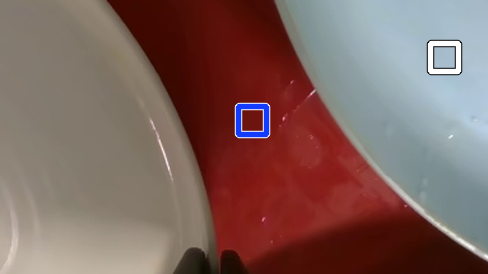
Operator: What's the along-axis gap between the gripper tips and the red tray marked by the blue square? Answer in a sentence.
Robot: The gripper's remaining advance to be level with the red tray marked by the blue square is 20 mm.
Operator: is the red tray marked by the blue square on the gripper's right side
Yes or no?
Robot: Yes
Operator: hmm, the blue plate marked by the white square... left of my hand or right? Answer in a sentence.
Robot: To reach the blue plate marked by the white square, the hand has to go right.
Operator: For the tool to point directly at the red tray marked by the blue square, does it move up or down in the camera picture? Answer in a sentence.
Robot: Aiming the end effector at the red tray marked by the blue square requires, in the camera image, a move up.
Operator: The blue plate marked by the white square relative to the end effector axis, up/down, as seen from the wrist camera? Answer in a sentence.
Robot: Measured in the wrist cam image, the blue plate marked by the white square's vertical distance from the end effector's aim line is 48 mm up.
